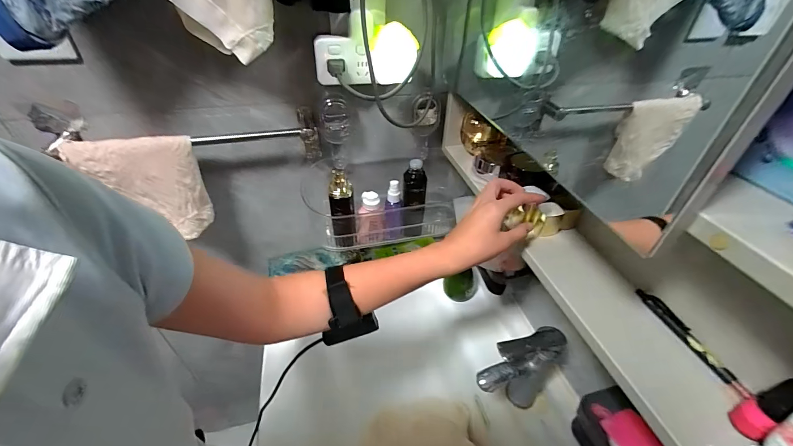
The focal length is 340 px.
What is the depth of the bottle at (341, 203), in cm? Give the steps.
Endpoints: (337, 168), (345, 247)
True size ≈ 13.8 cm
Apparent size = √((345 - 337)² + (247 - 168)²) = 79 px
Depth = focal length × true size / apparent size = 340 × 13.8 / 79 = 59.4 cm
